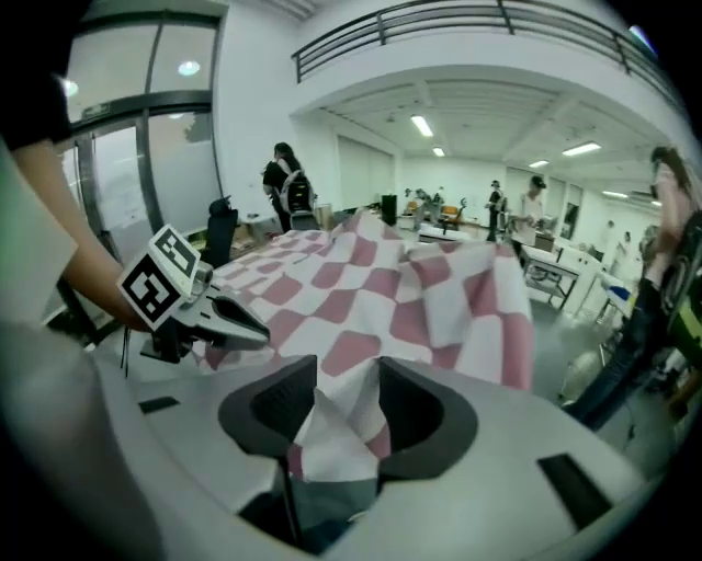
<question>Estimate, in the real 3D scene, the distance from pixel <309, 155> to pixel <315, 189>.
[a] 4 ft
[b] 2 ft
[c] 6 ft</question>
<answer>[b]</answer>
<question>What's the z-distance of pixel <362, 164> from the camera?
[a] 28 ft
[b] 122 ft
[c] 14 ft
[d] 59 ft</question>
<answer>[c]</answer>
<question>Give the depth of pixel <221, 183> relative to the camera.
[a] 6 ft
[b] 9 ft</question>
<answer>[a]</answer>
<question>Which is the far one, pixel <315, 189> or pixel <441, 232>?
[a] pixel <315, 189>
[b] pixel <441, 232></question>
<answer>[a]</answer>
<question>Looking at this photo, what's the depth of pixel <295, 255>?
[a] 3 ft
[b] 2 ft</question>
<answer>[b]</answer>
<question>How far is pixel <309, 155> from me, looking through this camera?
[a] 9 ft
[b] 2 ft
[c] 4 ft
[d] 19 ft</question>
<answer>[a]</answer>
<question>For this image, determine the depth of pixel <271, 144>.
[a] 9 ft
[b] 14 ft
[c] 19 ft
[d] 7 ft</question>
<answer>[d]</answer>
